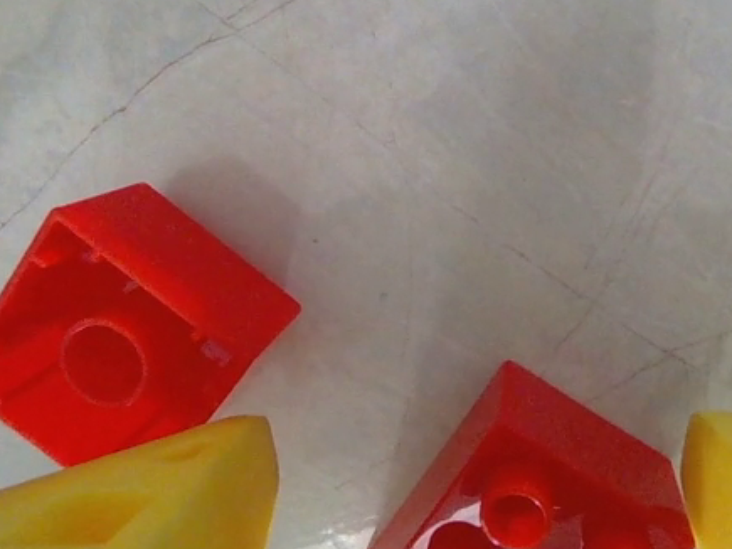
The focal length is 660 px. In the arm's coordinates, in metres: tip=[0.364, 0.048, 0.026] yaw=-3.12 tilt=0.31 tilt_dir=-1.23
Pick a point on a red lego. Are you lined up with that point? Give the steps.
Red lego: at (128, 322)
Going straight down, the gripper lands at: (477, 448)
Error right in the picture ≈ -0.046 m
Error up in the picture ≈ 0.020 m
Picture right, in the arm's axes = (cos(yaw), sin(yaw)) = (cos(-3.12), sin(-3.12)) = (-1.000, -0.022)
Picture up, in the arm's axes = (-sin(yaw), cos(yaw)) = (0.022, -1.000)
Move = error right × picture right + error up × picture up = -0.046 × (-1.000, -0.022) + 0.020 × (0.022, -1.000) = (0.046, -0.019) m
Goal = tip + move = (0.364, 0.048) + (0.046, -0.019) = (0.410, 0.029) m
Distance to move = √(0.046² + (-0.019)²) = 0.050 m
Lined up (within 0.02 m)? 0.050 ≥ 0.02, so no
